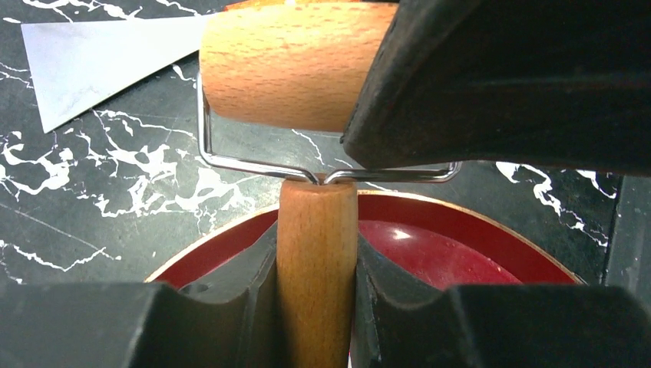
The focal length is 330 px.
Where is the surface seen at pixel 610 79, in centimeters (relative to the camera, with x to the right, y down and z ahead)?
(3.6, -1.3, 4.1)

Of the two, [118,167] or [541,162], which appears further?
[118,167]

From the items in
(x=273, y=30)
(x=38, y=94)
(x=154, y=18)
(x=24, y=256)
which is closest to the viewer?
(x=273, y=30)

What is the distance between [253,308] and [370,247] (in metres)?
0.051

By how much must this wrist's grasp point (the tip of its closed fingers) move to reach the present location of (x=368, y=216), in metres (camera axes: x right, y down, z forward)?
(0.031, -0.001, 0.047)

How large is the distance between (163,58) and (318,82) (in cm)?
18.7

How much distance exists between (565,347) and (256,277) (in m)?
0.066

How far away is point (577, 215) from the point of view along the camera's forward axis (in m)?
0.221

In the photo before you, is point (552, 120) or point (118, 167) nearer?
point (552, 120)

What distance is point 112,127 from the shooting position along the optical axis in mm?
198

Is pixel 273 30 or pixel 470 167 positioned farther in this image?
pixel 470 167

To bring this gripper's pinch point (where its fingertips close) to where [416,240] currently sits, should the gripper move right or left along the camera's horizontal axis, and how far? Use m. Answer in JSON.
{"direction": "right", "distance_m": 0.060}

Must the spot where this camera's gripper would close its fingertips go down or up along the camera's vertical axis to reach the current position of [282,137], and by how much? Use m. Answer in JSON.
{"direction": "up", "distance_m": 0.049}

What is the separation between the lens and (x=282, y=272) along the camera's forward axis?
89 mm

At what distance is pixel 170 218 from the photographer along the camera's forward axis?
0.184 meters

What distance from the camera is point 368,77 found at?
0.209 feet

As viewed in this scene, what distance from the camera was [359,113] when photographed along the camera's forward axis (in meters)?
0.068

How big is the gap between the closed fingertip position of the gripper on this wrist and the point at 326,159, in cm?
7.0

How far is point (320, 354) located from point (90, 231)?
6.01 inches

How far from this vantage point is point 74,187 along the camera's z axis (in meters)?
0.183

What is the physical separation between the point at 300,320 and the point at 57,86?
215 millimetres

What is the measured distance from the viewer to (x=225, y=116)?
3.24 inches

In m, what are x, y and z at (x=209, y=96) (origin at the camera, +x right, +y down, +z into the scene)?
(-0.026, -0.021, 0.077)

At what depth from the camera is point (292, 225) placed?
0.277 feet

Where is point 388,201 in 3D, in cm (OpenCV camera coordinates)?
(4.0, 0.8, 19.2)

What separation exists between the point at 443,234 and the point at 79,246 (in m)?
0.203

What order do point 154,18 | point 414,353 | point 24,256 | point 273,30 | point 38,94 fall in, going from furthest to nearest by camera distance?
point 154,18 → point 38,94 → point 24,256 → point 273,30 → point 414,353
